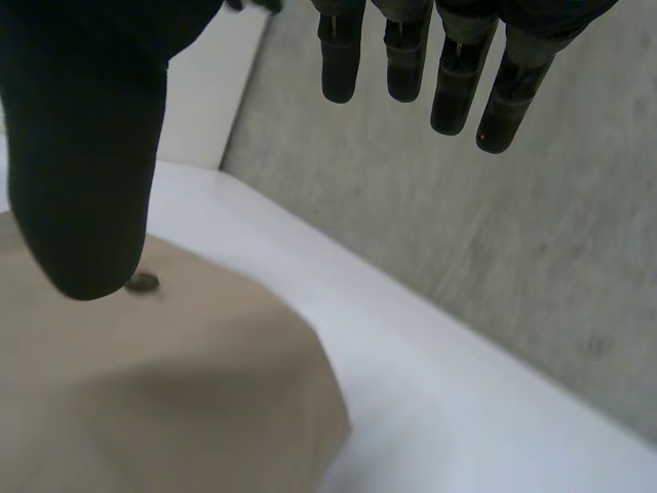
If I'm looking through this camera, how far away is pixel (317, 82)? 77.2 cm, roughly.
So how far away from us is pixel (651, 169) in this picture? 47.7 cm or so.
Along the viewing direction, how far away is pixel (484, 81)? 58.9 cm.
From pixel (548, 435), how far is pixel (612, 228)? Estimated: 26.4 cm.
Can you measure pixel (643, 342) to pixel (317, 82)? approx 65.1 cm
